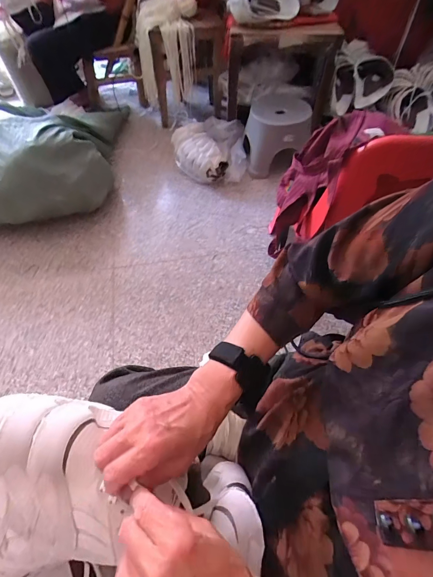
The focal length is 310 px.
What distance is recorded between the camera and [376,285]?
0.905 ft

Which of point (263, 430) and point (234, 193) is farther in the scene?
point (234, 193)

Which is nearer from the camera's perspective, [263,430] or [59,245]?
[263,430]

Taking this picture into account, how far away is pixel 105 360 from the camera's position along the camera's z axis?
0.93m

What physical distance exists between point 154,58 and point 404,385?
1810 mm

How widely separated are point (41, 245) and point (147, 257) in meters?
0.40

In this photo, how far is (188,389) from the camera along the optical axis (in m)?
0.34

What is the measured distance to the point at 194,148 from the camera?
4.240 feet

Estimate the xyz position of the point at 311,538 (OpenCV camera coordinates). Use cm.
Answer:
(8.9, 23.4, 29.2)

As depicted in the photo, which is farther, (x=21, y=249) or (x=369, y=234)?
(x=21, y=249)

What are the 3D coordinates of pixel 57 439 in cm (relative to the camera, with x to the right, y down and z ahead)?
(-15.4, 14.7, 30.2)

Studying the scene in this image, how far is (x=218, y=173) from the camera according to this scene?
1.32m

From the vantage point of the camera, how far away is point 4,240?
1148 mm

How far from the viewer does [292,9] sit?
127.0 centimetres

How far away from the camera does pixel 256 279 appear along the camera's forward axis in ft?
3.54

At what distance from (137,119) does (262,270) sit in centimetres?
112.9

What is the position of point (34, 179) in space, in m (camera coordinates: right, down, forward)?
(-0.576, -0.345, 0.987)

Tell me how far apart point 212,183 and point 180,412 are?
1.20 meters

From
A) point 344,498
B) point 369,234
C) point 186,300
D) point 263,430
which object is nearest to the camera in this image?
point 344,498

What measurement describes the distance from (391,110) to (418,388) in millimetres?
1554

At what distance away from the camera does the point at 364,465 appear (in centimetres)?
24.3

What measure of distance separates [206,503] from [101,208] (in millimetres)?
1106

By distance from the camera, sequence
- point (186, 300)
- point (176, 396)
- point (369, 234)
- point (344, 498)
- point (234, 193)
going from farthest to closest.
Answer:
point (234, 193)
point (186, 300)
point (176, 396)
point (369, 234)
point (344, 498)
